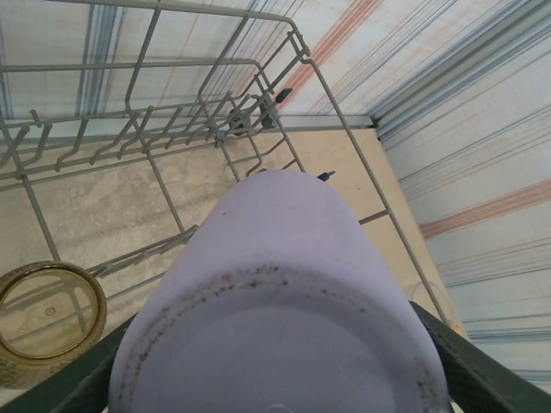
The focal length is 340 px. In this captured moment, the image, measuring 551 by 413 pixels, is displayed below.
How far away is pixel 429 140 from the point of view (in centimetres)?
65.9

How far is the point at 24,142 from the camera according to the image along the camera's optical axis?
31.6 centimetres

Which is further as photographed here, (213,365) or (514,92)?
(514,92)

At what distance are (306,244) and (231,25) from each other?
0.331 metres

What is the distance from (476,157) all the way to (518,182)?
3.09 inches

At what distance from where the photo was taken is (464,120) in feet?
1.981

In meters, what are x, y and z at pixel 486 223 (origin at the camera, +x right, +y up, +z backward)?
(0.391, -0.034, -0.605)

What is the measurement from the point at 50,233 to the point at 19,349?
0.540ft

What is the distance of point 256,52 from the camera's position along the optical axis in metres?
0.387

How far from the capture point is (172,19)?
299mm

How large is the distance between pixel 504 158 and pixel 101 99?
2.029 feet

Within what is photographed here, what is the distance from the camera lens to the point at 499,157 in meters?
0.572

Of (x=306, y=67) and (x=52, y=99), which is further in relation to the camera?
(x=306, y=67)

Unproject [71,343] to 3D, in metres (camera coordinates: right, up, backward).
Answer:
(-0.110, -0.077, -0.182)

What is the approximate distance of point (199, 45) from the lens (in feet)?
1.119

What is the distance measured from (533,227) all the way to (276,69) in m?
0.495

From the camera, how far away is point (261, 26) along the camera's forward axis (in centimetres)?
34.9

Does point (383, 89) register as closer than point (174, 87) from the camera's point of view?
No

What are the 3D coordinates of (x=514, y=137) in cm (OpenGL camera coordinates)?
(40.2, 11.1, -55.1)

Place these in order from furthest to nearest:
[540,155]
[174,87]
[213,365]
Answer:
[540,155], [174,87], [213,365]

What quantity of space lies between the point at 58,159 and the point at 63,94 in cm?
7.9

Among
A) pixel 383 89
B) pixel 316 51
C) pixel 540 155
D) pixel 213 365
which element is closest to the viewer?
pixel 213 365

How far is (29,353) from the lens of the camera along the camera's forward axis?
171mm
